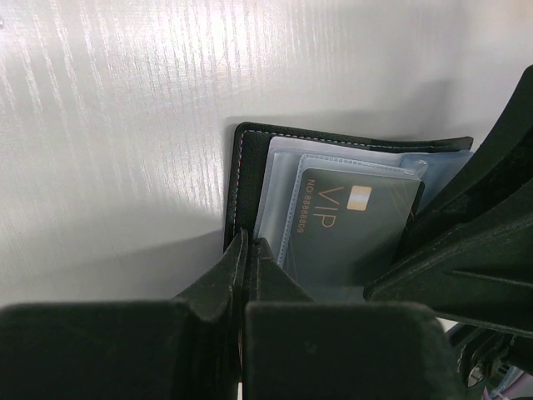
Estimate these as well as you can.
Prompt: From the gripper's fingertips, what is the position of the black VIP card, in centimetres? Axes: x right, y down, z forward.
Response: (4.3, -1.3, -0.7)

